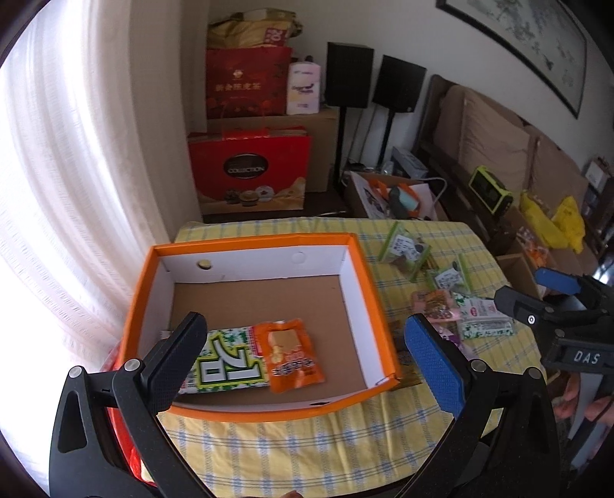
What's the distance from my viewpoint to the orange box near (368, 284), in cm? Leave out the unit. -> 22.5
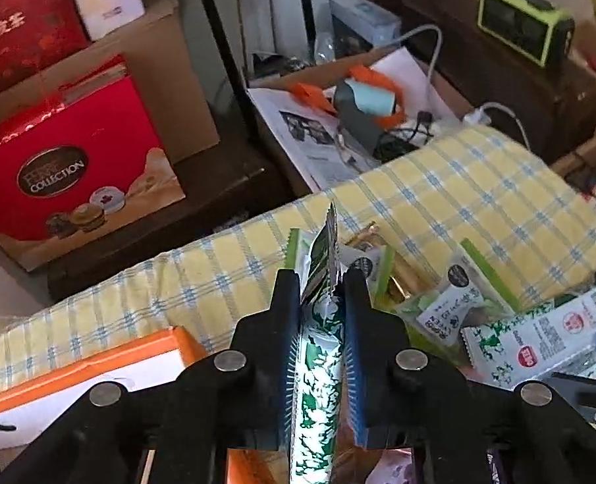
What's the distance from my viewpoint to the point at (37, 253), in cm? Leave out the unit. -> 57.0
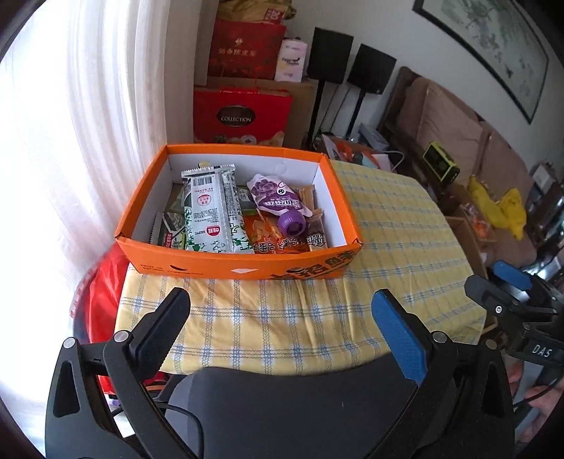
What's the distance from my viewpoint to the yellow checked table near (395, 226), in cm? Leave out the unit. -> 35.1
